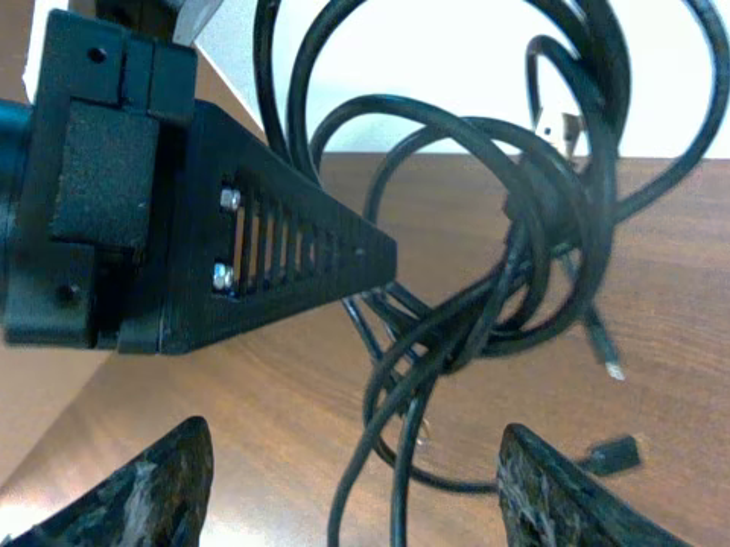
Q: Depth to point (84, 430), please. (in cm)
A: Somewhere near 79 cm.
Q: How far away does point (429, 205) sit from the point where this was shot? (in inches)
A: It's roughly 28 in from the lens.
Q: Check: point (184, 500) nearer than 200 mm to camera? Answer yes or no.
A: Yes
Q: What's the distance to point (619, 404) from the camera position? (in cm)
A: It's about 42 cm away.
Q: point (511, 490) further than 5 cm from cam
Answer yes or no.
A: Yes
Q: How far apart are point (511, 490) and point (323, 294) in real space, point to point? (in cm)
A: Around 8 cm.
